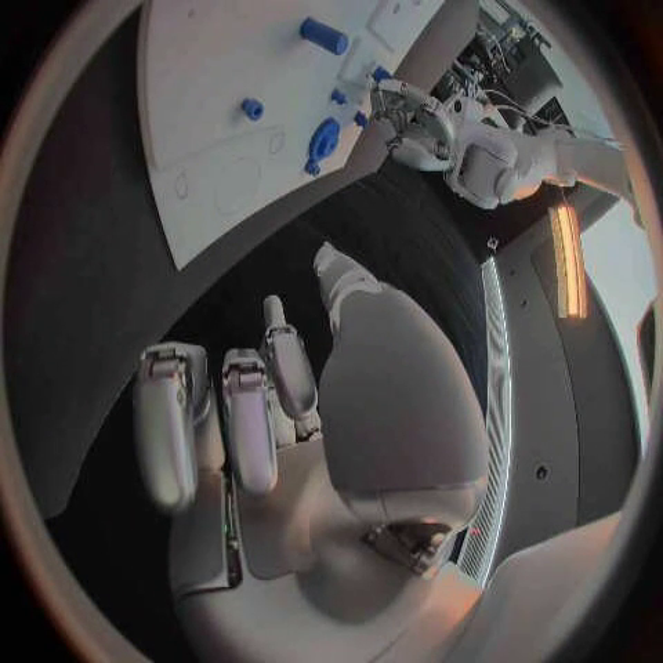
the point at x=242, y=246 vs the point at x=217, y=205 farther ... point at x=242, y=246
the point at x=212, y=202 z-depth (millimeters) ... 156
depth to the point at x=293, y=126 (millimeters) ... 169
